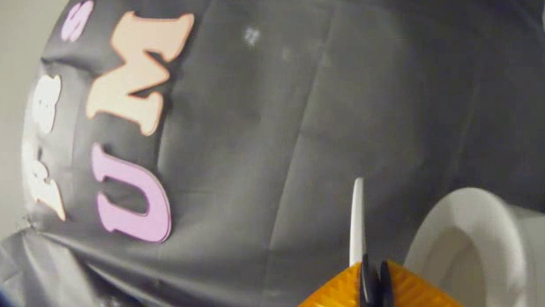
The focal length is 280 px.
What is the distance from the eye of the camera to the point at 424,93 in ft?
1.699

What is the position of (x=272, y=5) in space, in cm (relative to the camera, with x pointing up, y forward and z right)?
(39.1, 59.1, -3.1)

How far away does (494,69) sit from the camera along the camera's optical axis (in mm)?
458

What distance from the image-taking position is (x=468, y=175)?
51.7 cm

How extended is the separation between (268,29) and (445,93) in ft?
1.429

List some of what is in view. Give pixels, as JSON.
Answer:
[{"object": "toilet lid", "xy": [358, 223]}, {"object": "open toilet bowl", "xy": [500, 254]}]

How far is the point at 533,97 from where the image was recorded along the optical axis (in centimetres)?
43.3

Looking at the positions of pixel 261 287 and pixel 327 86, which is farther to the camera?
pixel 261 287

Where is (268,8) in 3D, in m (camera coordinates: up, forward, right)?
(0.384, 0.595, -0.038)

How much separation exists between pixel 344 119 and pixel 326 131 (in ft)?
0.155

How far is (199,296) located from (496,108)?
1009 mm

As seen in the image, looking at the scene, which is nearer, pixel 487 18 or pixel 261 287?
pixel 487 18

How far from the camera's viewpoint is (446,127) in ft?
1.696

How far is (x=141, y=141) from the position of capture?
761mm

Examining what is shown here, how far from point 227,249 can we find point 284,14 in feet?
2.242

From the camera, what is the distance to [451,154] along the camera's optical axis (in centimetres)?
52.3

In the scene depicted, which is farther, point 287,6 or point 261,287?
point 261,287

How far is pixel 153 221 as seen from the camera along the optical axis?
0.800 meters
